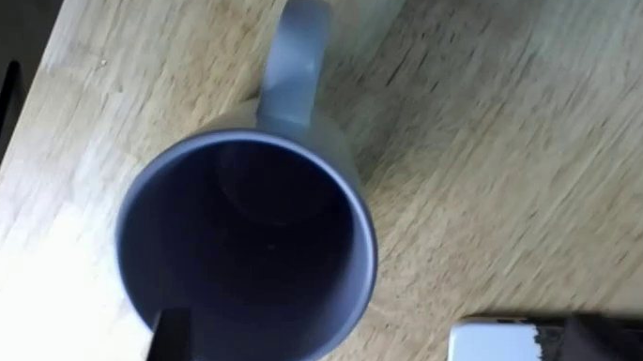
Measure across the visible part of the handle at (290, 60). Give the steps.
True size ≈ 1.7 cm
Edges: (268, 55), (320, 67)
Size in pixels = √((320 - 268)² + (67 - 55)²) = 53 px
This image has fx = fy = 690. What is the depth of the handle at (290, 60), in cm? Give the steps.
Distance = focal length · true size / size in pixels = 690 · 1.7 / 53 = 22.1 cm
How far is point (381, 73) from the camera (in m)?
0.315
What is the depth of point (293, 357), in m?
0.230
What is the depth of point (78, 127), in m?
0.344
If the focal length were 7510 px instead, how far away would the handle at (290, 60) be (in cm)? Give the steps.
Distance = focal length · true size / size in pixels = 7510 · 1.7 / 53 = 240.9 cm
